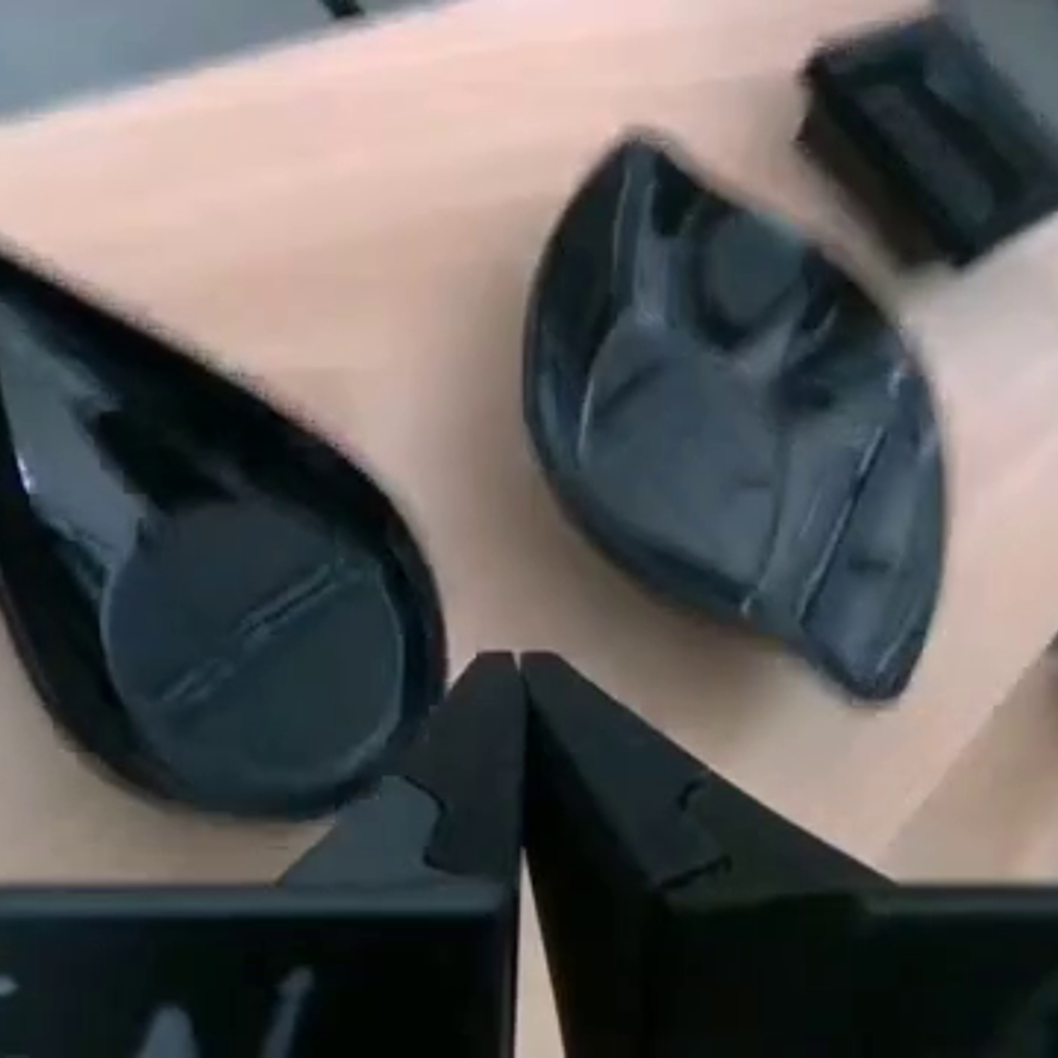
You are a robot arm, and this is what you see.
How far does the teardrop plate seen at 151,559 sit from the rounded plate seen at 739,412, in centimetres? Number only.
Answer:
10.3
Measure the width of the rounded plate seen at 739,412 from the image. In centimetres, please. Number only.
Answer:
8.4
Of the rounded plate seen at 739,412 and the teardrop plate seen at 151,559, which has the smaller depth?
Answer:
teardrop plate
